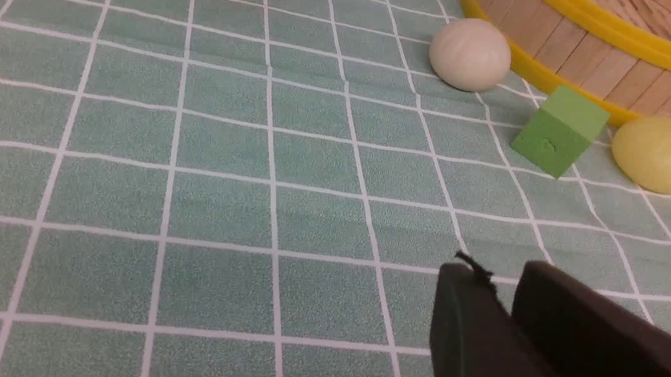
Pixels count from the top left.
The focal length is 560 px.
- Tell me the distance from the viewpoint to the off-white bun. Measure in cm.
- Roughly 35.6 centimetres from the viewpoint.
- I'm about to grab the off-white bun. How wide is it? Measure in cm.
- roughly 5.1 centimetres
